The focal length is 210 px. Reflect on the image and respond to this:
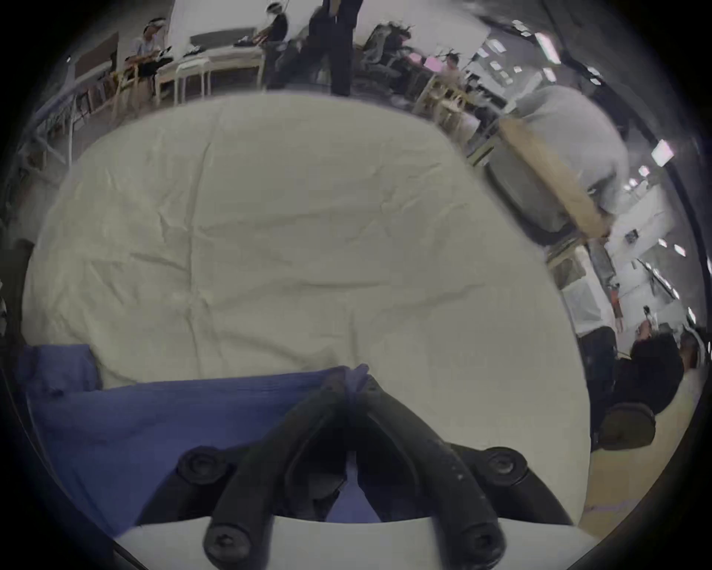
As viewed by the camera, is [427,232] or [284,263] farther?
[427,232]

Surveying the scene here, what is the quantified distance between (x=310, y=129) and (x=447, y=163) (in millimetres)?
342

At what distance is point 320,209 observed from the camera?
23.4cm

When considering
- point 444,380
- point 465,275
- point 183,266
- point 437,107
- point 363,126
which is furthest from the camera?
point 437,107

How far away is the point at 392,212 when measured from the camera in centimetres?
27.2

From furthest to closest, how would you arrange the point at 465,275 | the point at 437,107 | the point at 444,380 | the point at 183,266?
the point at 437,107
the point at 465,275
the point at 444,380
the point at 183,266

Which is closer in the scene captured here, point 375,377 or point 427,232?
point 375,377

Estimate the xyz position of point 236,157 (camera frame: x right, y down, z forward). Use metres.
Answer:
(-0.171, -0.183, 0.233)

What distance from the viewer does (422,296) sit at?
229 mm

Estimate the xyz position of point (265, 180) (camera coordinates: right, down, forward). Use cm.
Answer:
(-11.4, -13.2, 22.9)

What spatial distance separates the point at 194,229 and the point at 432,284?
278 mm

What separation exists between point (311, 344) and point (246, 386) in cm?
6.4

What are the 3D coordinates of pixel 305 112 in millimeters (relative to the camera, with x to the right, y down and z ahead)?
(-111, -372, 345)

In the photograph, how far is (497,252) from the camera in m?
0.336

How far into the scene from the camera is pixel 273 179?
233 millimetres

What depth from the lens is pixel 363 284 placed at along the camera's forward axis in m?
0.210

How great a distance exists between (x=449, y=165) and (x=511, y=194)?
264 mm

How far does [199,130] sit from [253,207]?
26.1cm

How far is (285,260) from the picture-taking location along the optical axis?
0.637ft

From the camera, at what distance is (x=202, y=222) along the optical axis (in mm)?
181

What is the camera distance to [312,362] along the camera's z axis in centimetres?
16.5

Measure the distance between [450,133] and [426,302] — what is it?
331.6 cm

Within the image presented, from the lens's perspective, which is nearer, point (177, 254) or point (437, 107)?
point (177, 254)
